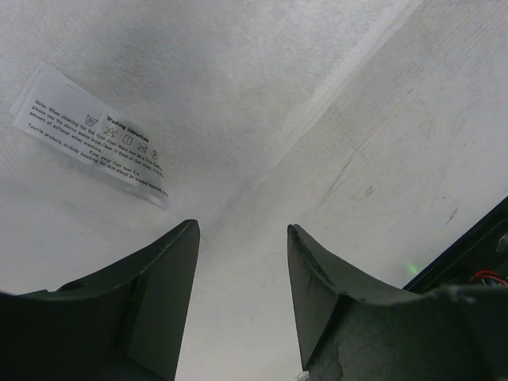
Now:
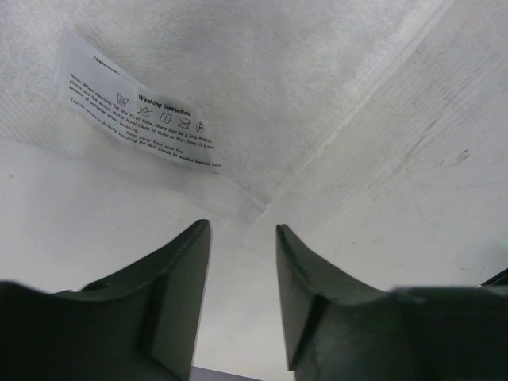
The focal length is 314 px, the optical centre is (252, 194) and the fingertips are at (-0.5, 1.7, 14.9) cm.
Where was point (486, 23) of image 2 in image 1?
[377, 95]
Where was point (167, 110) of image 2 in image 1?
[129, 133]
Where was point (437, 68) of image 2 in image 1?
[346, 125]
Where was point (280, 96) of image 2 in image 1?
[221, 141]
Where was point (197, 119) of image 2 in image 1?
[153, 146]
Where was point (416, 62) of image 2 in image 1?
[331, 119]
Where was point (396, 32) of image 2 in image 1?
[311, 98]
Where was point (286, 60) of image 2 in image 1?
[227, 114]
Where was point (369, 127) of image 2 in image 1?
[299, 168]
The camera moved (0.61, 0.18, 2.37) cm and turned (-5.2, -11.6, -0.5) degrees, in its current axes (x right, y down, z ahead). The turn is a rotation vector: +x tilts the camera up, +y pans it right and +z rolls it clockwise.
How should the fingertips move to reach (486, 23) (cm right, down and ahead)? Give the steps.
Same point in image 1: (377, 95)
Lens distortion: small
Corrected for the turn = (377, 95) rotated by (5.2, 11.6, 0.5) degrees = (466, 51)
Disparity in y = 51 − 23 = 28 px
Pixels from centre = 51 − 194 = -143 px
Depth = (focal length × move down − pixels from centre × move ahead) / disparity = (314 × 0.18 − (-143) × 2.37) / 28 = (56.52 − (-338.91)) / 28 = 395.43 / 28 = 14.1 cm
Right of the camera ≈ 10.7 cm
Down from the camera ≈ -7.8 cm
Offset = (right, down, depth) − fingertips = (10.7, -7.8, 14.1) − (-0.5, 1.7, 14.9) = (11.2, -9.5, -0.8) cm
Between the fingers? no
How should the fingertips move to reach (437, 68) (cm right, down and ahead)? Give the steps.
Same point in image 1: (346, 125)
Lens distortion: small, but the shift is too small to rely on once the turn is undone
Depth ≈ 14.8 cm
Right of the camera ≈ 8.9 cm
Down from the camera ≈ -6.0 cm
Offset = (right, down, depth) − fingertips = (8.9, -6.0, 14.8) − (-0.5, 1.7, 14.9) = (9.4, -7.7, -0.1) cm
Between the fingers? no
